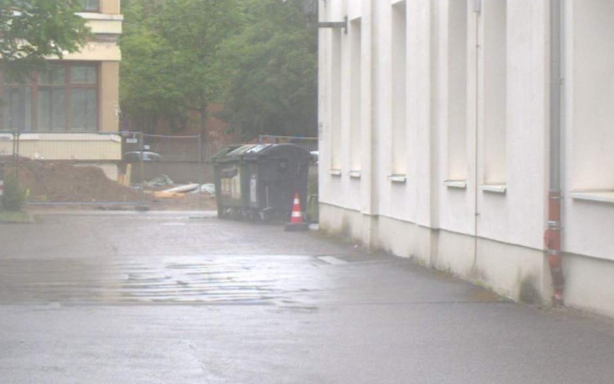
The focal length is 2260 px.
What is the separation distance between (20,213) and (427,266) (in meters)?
15.2

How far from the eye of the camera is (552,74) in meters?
21.8

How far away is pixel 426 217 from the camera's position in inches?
1138

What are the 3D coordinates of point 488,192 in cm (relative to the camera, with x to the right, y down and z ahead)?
(197, 1, 2470)

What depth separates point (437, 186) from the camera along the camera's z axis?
27.6m

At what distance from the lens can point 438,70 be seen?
27.4 m

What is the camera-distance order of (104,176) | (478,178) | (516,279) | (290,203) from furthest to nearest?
(104,176) > (290,203) > (478,178) > (516,279)

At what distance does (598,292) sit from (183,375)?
6616mm

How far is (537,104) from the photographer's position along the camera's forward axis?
884 inches

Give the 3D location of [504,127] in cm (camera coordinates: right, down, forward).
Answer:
(208, -68, 2401)

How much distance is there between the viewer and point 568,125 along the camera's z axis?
21.3 metres

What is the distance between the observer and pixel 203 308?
2203cm

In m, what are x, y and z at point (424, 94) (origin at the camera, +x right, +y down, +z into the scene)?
(1.55, -1.27, 29.89)

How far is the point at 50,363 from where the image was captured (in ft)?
51.2

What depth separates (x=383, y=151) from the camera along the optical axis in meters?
31.6

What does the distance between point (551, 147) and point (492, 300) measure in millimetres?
1775

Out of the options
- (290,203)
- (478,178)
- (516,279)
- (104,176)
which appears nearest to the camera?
(516,279)

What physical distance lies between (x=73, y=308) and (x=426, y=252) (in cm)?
818

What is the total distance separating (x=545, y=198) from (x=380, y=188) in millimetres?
10698

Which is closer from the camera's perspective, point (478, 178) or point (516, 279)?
point (516, 279)

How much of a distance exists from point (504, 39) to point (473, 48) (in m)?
1.96

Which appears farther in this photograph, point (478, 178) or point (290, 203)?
point (290, 203)
